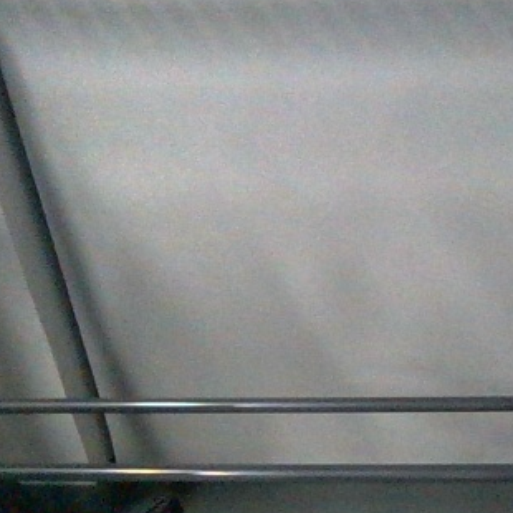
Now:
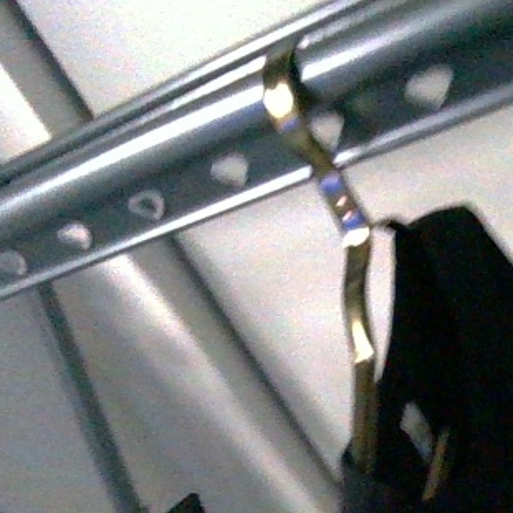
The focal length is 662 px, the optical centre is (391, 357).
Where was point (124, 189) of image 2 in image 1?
out of view
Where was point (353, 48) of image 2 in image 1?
out of view
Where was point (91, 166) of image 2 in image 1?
out of view
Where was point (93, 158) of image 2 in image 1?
out of view
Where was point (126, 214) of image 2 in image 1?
out of view
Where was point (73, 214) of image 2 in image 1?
out of view
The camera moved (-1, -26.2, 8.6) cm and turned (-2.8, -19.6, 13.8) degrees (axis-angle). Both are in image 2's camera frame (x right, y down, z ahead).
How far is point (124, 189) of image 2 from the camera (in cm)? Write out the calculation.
Match in image 1: out of view, so can't triangulate
Depth ≈ 31.9 cm
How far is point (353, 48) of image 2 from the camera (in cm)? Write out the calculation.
Match in image 1: out of view, so can't triangulate
Depth ≈ 25.8 cm
